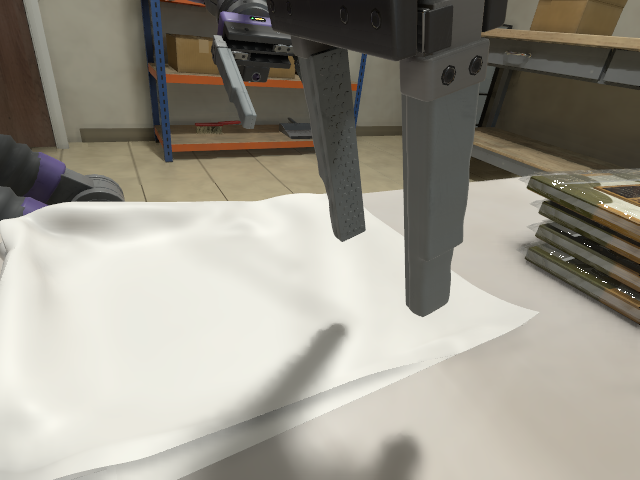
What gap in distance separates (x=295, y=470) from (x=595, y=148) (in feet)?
8.848

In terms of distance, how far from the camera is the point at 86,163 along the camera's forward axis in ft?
6.301

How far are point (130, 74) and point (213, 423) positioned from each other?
8.051 feet

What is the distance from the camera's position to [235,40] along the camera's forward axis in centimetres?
41.9

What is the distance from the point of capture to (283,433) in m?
0.181

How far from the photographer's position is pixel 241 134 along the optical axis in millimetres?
2348

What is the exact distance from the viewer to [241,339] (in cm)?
22.9

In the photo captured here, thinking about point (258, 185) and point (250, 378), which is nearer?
point (250, 378)

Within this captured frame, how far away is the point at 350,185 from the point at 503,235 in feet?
0.899

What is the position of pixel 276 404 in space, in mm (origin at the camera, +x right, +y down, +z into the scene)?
(-21, 81, 187)

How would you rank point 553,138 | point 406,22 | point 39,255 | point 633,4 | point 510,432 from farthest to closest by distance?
point 553,138 > point 633,4 > point 39,255 > point 510,432 > point 406,22

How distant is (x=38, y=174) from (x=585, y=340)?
0.754 meters

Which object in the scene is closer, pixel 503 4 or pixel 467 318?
pixel 503 4

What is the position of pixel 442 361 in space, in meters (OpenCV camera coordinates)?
(0.075, 0.075, 0.233)

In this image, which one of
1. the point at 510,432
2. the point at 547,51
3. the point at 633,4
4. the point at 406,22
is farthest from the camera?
the point at 633,4

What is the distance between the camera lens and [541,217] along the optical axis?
46.1 cm

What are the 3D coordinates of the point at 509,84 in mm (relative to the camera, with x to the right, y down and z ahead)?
(1315, -1079, 2632)

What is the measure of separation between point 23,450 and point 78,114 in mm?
2465

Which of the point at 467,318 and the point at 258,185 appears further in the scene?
the point at 258,185

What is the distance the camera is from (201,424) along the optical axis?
171mm

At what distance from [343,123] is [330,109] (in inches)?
0.42

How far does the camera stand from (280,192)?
1.865 metres

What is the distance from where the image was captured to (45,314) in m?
0.204
